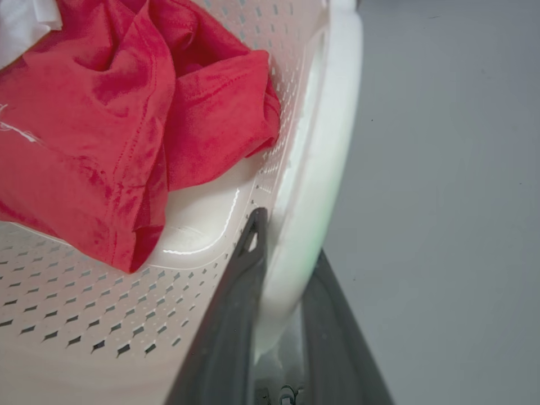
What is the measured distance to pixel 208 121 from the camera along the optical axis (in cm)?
19.7

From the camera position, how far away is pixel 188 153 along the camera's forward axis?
0.199m

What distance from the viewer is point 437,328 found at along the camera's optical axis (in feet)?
1.324

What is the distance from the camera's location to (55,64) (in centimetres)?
17.5

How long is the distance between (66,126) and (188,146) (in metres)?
0.079

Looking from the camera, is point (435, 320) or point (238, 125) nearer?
point (238, 125)

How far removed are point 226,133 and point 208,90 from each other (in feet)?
0.108

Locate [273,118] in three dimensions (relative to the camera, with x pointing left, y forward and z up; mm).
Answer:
(-2, 206, 63)

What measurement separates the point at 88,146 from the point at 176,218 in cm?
8.2

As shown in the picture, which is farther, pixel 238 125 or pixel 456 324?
pixel 456 324

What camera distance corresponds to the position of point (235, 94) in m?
0.195

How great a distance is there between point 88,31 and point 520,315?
621 mm

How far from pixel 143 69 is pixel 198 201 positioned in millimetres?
104

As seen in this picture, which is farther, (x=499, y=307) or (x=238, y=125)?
(x=499, y=307)

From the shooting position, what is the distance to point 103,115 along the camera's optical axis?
17.9 centimetres

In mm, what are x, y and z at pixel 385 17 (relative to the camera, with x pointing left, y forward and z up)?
(-176, 415, 284)

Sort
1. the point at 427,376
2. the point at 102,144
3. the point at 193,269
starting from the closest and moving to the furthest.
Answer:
the point at 102,144, the point at 193,269, the point at 427,376

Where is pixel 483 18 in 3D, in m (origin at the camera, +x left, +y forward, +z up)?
(-0.340, 0.421, 0.294)

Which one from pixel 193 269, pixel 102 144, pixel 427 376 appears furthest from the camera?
pixel 427 376

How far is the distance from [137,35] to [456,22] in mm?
479

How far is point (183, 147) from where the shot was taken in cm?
19.8

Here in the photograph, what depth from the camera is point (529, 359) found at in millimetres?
399

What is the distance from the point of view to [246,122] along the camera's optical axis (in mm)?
195
